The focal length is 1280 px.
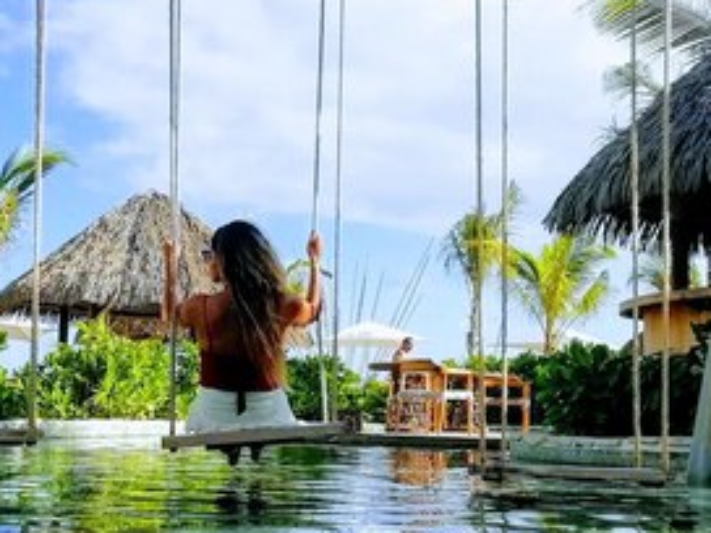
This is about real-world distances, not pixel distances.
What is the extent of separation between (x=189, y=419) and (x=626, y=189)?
9.56m

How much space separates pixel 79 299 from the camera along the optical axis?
26250mm

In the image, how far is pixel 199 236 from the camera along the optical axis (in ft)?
92.9

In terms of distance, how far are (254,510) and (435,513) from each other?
84 cm

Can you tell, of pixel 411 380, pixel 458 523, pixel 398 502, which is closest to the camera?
pixel 458 523

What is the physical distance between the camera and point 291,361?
24.4 m

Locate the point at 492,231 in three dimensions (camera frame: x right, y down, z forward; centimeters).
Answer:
(359, -91, 3483)

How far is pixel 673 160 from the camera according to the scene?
14.6 metres

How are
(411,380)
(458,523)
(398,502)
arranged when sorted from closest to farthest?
(458,523), (398,502), (411,380)

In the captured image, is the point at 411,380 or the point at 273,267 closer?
the point at 273,267

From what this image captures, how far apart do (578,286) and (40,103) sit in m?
28.0

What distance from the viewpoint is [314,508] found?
20.4 feet

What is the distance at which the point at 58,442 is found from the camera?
15.1 metres

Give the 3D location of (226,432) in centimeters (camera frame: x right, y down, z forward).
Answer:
(-58, 75, 571)

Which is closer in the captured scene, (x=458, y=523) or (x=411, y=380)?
(x=458, y=523)

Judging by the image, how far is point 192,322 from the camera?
22.4 ft

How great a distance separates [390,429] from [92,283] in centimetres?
1068

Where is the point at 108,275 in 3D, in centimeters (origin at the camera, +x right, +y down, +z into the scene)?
(-516, 19, 2648)

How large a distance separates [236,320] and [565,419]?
655 centimetres

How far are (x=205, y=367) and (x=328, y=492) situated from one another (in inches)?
45.1

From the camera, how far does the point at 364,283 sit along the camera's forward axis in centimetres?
1978

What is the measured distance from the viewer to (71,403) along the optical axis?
2035 cm

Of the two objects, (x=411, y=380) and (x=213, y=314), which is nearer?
(x=213, y=314)
